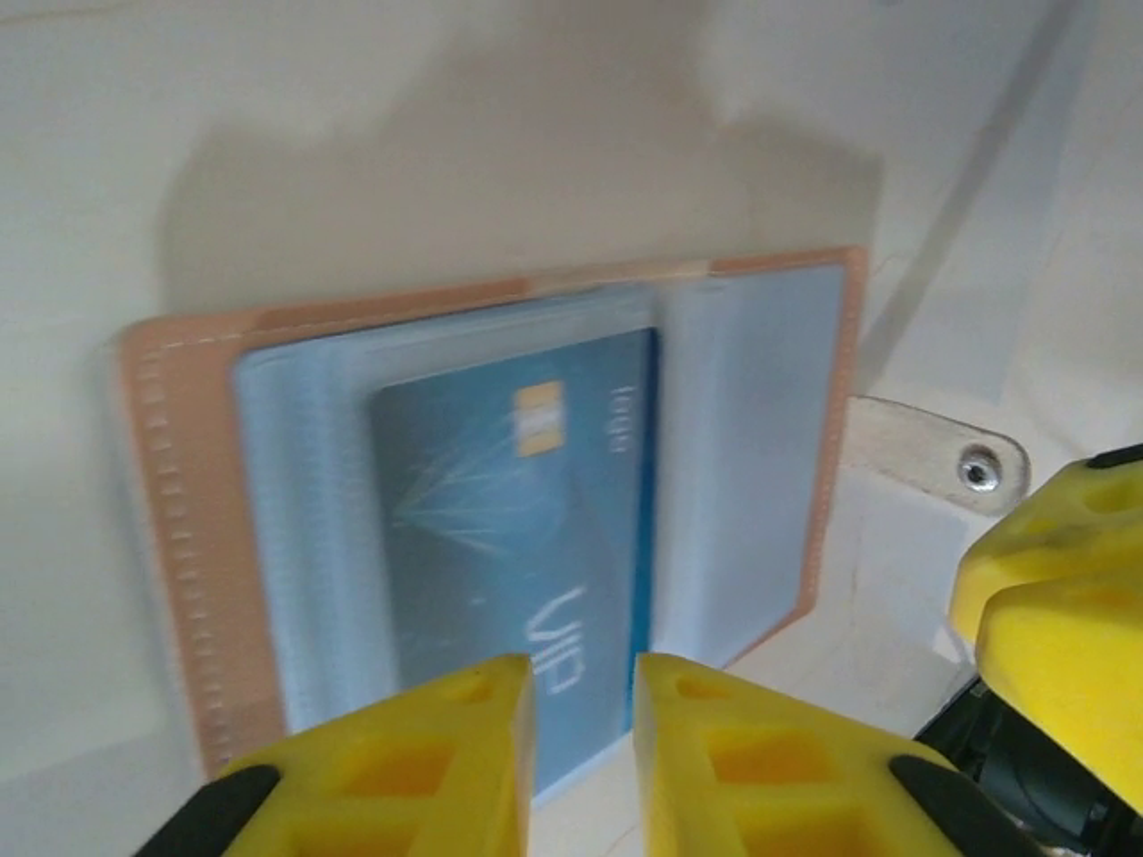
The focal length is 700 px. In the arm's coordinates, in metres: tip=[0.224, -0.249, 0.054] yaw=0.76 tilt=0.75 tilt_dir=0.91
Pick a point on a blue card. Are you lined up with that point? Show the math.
Blue card: at (518, 536)
Going straight down, the gripper lands at: (480, 613)
Offset right in the picture ≈ 0.008 m
Offset up in the picture ≈ 0.011 m
Picture right, in the arm's axes = (cos(yaw), sin(yaw)) = (cos(0.76), sin(0.76)) = (0.725, 0.689)
Picture up, in the arm's axes = (-sin(yaw), cos(yaw)) = (-0.689, 0.725)
Move = offset right × picture right + offset up × picture up = 0.008 × (0.725, 0.689) + 0.011 × (-0.689, 0.725) = (-0.002, 0.013) m
New position = tip + move = (0.224, -0.249) + (-0.002, 0.013) = (0.222, -0.236) m
Distance to move = √((-0.002)² + 0.013²) = 0.013 m
Lined up (within 0.02 m)? 0.013 < 0.02, so yes
